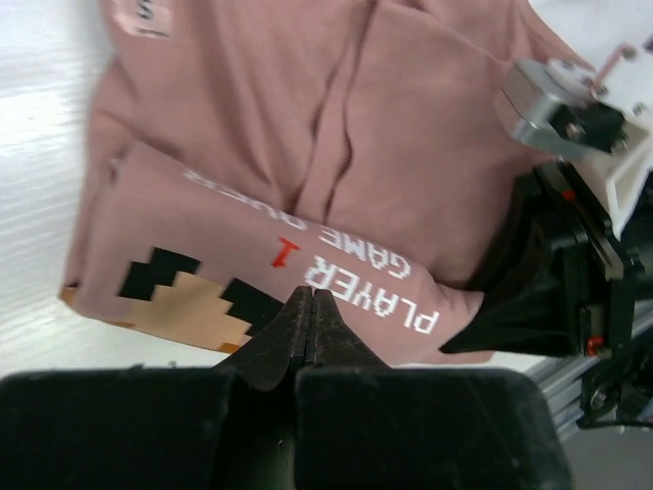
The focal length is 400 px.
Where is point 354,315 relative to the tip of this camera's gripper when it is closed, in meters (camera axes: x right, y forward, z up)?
(0.018, 0.045, -0.015)

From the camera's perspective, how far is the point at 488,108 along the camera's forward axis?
247 mm

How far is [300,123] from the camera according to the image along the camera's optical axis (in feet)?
0.675

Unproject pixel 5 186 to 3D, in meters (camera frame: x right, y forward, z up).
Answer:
(-0.133, 0.162, 0.026)

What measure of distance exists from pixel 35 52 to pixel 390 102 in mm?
166

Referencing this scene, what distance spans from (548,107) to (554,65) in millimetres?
24

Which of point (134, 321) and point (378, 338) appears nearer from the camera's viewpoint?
point (134, 321)

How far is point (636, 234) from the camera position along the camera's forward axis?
0.604 feet

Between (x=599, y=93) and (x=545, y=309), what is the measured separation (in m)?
0.118

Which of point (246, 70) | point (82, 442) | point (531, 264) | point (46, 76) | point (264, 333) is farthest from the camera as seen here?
point (531, 264)

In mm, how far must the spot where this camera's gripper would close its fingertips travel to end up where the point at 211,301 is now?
54

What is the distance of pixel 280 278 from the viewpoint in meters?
0.180

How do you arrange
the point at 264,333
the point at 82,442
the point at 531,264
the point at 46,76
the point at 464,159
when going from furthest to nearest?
1. the point at 464,159
2. the point at 531,264
3. the point at 46,76
4. the point at 264,333
5. the point at 82,442

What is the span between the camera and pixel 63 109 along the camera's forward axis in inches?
6.41

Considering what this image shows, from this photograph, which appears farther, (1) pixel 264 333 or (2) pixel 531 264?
(2) pixel 531 264

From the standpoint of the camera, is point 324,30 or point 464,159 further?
point 464,159

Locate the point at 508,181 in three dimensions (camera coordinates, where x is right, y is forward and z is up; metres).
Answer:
(0.117, 0.259, 0.045)

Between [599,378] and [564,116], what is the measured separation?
1.275ft

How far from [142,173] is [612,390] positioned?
52.8 centimetres

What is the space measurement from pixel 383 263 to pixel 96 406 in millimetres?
177

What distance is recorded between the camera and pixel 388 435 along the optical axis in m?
0.031

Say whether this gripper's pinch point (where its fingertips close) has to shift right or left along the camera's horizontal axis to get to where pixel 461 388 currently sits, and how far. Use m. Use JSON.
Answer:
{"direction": "right", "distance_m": 0.017}

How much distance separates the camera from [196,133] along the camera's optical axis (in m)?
0.187

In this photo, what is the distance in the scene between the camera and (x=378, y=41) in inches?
8.32

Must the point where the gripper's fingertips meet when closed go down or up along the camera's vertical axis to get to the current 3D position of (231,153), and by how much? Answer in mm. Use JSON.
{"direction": "up", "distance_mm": 63}

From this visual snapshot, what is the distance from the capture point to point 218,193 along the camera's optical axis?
0.167 meters

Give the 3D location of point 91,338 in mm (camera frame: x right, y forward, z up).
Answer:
(-117, 194, -43)
